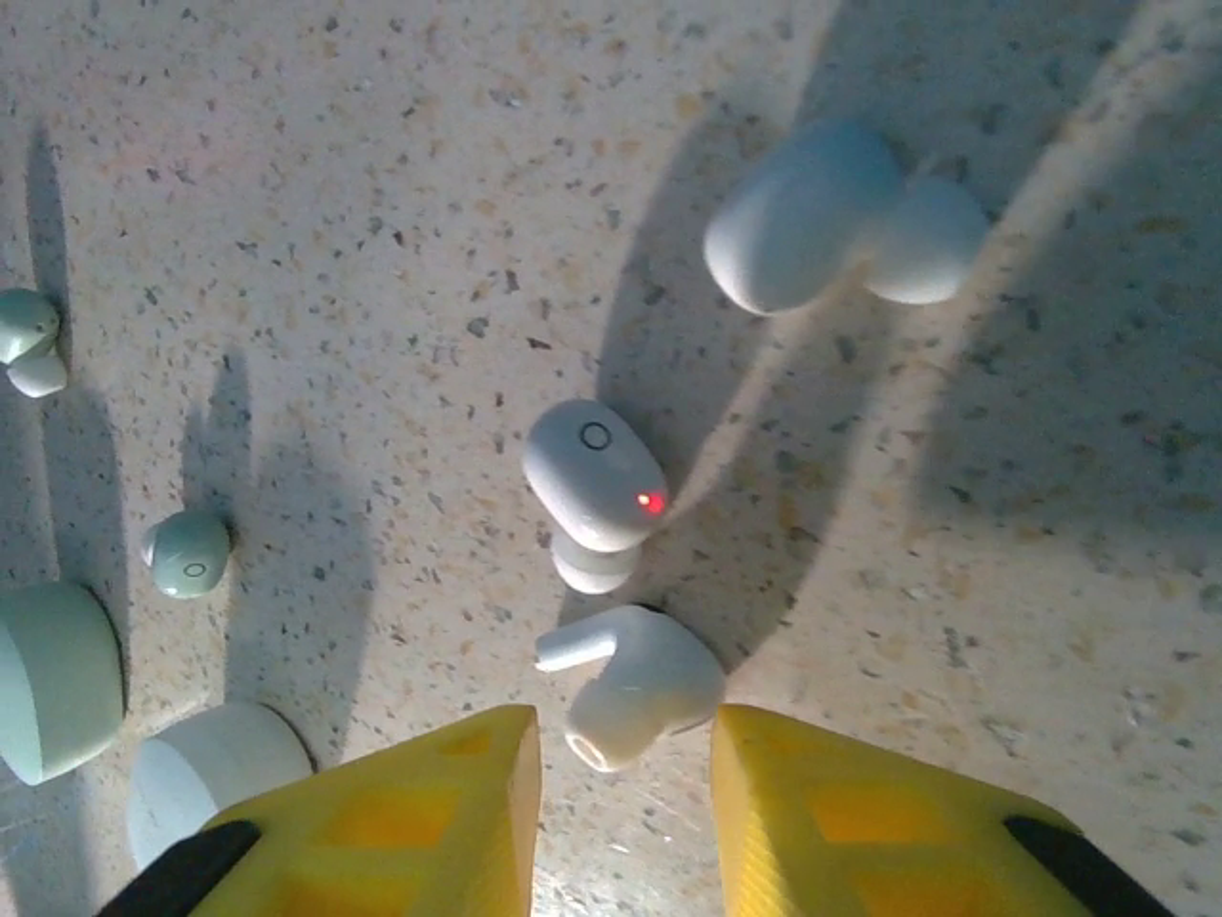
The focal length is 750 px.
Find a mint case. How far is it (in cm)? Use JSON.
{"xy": [48, 679], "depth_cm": 20.1}
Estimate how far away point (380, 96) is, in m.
0.116
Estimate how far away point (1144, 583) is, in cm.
7.6
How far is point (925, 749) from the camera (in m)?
0.093
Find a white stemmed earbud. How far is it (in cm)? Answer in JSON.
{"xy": [640, 684], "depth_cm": 9.8}
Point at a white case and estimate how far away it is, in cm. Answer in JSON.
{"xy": [210, 765], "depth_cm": 15.6}
